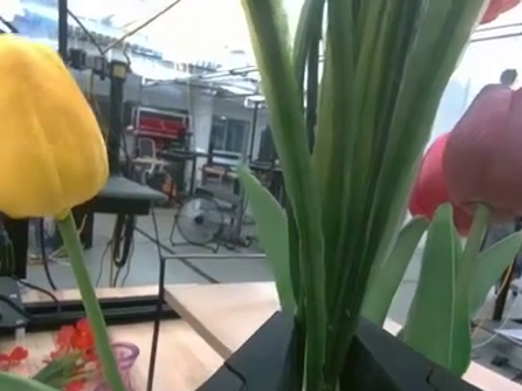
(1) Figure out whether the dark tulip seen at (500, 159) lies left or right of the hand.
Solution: Right.
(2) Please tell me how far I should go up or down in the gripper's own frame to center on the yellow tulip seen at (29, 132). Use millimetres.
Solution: Up 44 millimetres.
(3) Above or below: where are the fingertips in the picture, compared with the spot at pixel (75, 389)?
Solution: Above.
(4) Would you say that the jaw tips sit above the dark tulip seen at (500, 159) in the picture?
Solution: No.
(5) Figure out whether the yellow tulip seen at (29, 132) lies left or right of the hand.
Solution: Left.
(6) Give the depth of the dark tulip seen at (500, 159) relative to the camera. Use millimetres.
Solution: 137 millimetres.
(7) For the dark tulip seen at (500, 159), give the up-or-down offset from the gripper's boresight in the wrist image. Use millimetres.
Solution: Up 33 millimetres.
